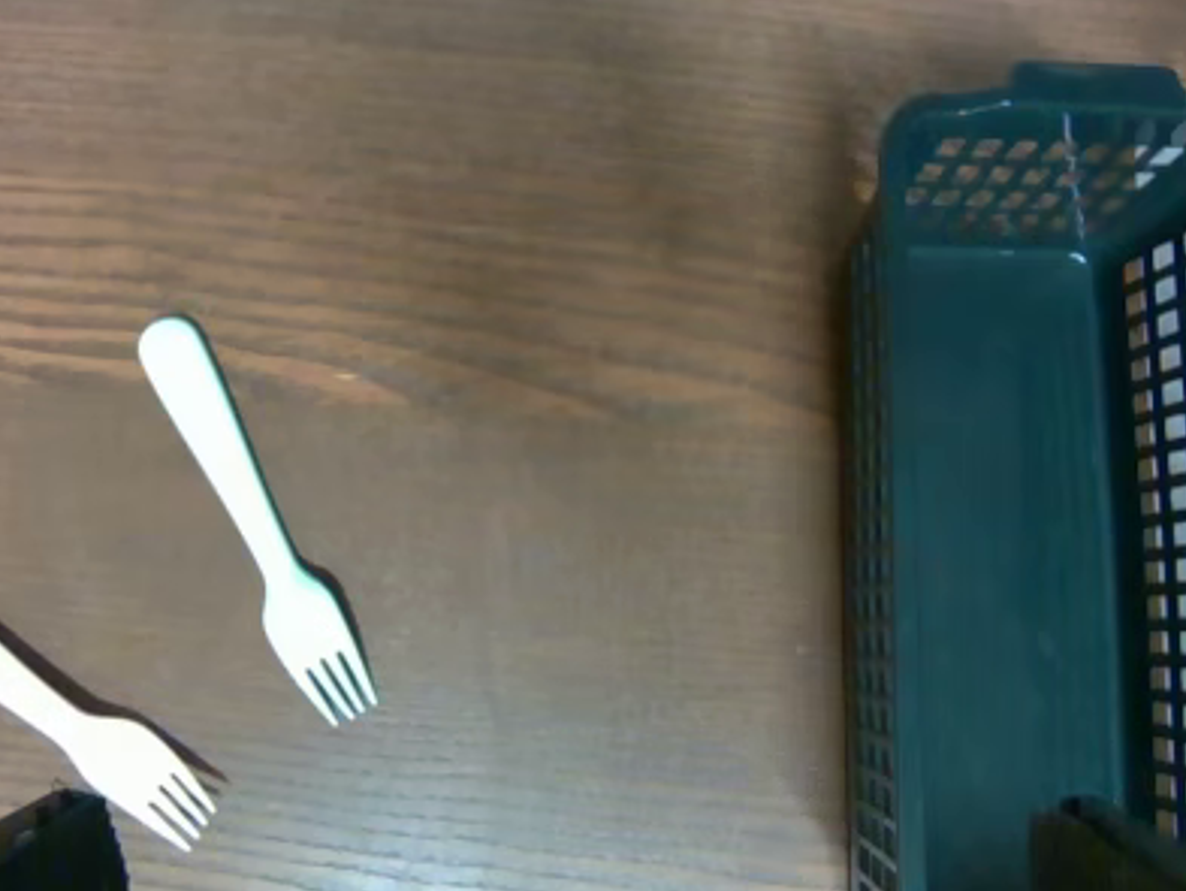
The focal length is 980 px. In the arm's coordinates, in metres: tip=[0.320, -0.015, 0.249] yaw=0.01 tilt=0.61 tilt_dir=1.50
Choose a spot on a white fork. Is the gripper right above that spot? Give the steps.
White fork: pixel (303, 620)
Spot straight below the gripper: (517, 701)
Gap right in the image ≈ -0.076 m
Gap up in the image ≈ 0.027 m
Image right, in the arm's axes = (cos(yaw), sin(yaw)) = (cos(0.01), sin(0.01)) = (1.000, 0.010)
Image up, in the arm's axes = (-sin(yaw), cos(yaw)) = (-0.010, 1.000)
Move = gap right · image right + gap up · image up = -0.076 · (1.000, 0.010) + 0.027 · (-0.010, 1.000) = (-0.076, 0.026) m
New position = tip + move = (0.320, -0.015) + (-0.076, 0.026) = (0.244, 0.011) m
Length of the move = √((-0.076)² + 0.026²) = 0.080 m
Lined up (within 0.02 m)? 0.080 ≥ 0.02, so no
